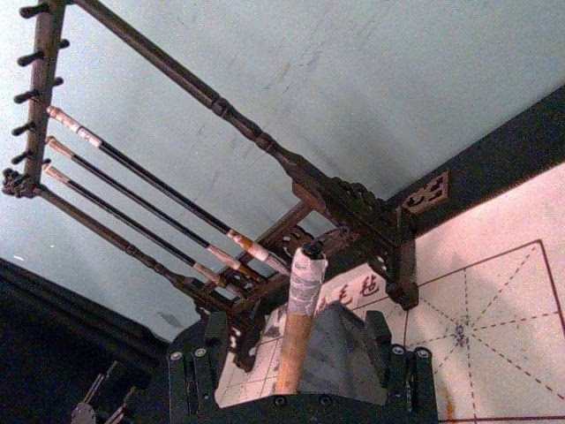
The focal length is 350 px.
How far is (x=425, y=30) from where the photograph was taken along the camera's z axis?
277 millimetres

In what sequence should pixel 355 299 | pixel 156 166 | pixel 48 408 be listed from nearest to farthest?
pixel 355 299 → pixel 156 166 → pixel 48 408

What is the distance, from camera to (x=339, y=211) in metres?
0.270

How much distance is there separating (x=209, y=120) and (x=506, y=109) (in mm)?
298

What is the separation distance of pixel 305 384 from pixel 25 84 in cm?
50.5

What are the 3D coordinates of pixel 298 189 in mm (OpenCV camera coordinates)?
(15, -18, 276)

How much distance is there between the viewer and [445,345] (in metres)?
0.218

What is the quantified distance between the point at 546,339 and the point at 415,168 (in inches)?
8.79

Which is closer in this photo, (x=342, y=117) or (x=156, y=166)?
(x=342, y=117)

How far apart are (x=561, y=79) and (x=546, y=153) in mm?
75

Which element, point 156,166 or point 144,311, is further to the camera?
point 144,311

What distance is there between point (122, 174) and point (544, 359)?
0.511 metres

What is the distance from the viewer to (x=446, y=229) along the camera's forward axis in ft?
0.925

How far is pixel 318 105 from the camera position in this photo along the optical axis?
13.79 inches

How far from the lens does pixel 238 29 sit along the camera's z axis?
1.050 ft

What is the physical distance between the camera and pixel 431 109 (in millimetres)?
319

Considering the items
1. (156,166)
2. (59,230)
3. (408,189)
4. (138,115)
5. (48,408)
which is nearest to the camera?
(408,189)

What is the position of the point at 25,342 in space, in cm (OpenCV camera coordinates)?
(-63.0, 32.1, 85.0)

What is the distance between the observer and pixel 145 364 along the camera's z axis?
92.0cm

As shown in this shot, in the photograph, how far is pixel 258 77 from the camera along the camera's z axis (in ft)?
1.140

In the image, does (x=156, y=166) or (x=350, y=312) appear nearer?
(x=350, y=312)

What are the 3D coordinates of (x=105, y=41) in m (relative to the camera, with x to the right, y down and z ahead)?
(-0.187, -0.184, 0.369)

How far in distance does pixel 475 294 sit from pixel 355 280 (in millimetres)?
138
